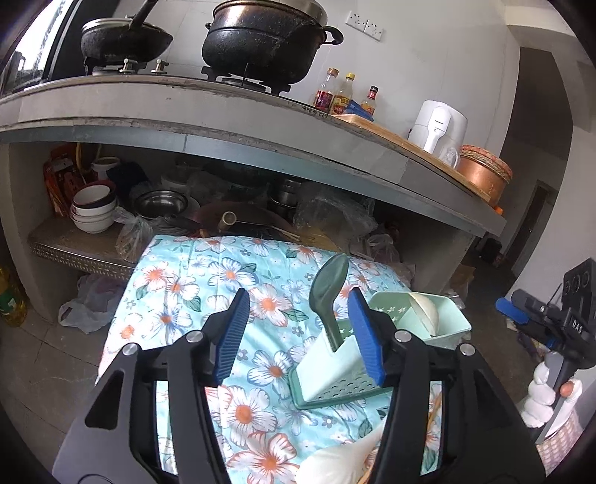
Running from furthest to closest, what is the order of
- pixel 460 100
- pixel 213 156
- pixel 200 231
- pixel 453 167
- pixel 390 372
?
pixel 460 100 > pixel 453 167 > pixel 200 231 > pixel 213 156 > pixel 390 372

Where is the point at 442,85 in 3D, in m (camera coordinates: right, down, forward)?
(0.737, -0.775, 0.809)

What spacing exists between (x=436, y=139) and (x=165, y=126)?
835 mm

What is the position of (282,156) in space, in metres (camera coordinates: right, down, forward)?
(-0.027, -0.128, 0.348)

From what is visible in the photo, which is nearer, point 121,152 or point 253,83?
point 253,83

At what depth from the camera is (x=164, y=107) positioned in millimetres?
237

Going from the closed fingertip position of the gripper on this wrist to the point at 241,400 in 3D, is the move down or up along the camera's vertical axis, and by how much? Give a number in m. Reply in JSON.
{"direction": "down", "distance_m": 0.129}

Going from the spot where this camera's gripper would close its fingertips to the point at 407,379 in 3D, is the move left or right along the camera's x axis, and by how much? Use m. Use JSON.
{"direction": "right", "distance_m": 0.033}

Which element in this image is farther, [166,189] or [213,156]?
[166,189]

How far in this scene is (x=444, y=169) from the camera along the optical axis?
1.286 ft

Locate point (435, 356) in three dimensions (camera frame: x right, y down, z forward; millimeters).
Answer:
(50, 44, 65)

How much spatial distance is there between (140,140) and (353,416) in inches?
19.56

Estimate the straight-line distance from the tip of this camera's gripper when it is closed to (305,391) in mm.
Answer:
148

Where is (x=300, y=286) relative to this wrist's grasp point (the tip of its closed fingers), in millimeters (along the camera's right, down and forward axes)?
(2, 45, 235)

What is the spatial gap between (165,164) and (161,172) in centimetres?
5.5

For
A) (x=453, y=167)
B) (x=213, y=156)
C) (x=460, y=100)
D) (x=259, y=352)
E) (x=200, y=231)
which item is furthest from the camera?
(x=460, y=100)

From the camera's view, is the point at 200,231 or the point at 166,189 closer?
the point at 200,231

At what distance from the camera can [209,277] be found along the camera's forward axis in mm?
320

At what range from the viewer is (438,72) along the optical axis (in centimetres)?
76.7

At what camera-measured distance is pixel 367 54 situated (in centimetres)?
69.4

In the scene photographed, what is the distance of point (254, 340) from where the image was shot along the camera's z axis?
25.5cm

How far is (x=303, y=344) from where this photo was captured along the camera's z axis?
0.279 metres

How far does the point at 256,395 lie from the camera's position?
0.192 meters

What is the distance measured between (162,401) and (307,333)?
0.688ft

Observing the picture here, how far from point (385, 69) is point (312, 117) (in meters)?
0.788

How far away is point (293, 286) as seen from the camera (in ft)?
1.185

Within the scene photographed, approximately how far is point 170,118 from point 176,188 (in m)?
0.462
